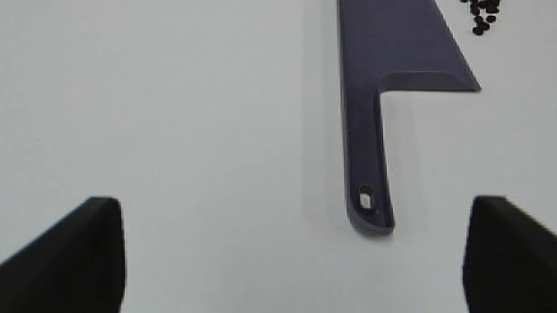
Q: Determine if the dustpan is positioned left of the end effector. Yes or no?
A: No
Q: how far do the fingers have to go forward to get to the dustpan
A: 375 millimetres
